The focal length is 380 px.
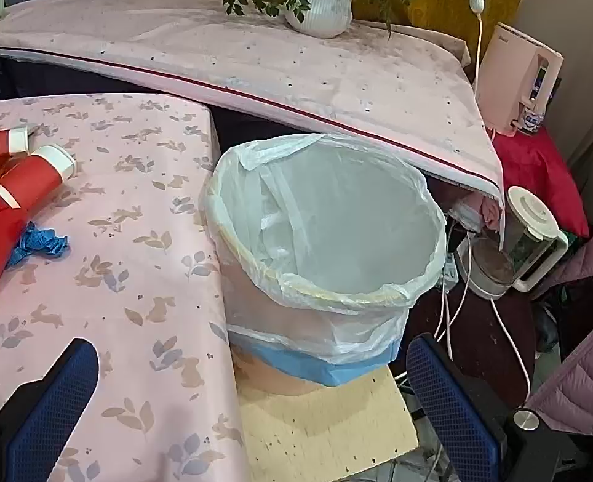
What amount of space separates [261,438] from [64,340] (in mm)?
301

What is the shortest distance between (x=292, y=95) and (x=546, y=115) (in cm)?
93.1

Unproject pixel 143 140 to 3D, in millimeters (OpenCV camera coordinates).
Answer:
(-182, -122, 423)

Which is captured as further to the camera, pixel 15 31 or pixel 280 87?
pixel 15 31

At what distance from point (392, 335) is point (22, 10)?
1.215 metres

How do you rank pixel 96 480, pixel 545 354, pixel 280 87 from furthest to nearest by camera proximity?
pixel 545 354
pixel 280 87
pixel 96 480

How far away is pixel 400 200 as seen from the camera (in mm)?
453

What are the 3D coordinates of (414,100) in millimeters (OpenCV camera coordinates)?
(214, -245, 622)

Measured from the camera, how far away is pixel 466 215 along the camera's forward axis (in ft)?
1.720

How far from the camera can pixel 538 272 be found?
2.334ft

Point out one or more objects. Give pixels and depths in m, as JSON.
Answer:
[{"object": "plant pot", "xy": [319, 5], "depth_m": 0.722}, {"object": "bin", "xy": [325, 241], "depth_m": 0.549}]

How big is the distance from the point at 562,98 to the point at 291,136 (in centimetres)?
98.8

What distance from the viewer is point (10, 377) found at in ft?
0.649

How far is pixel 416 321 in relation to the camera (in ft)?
2.163

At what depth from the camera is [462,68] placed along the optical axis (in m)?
0.896

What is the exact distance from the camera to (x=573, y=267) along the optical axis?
2.318ft

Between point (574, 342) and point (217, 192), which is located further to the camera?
point (574, 342)

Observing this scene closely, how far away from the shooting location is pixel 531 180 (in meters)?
0.750
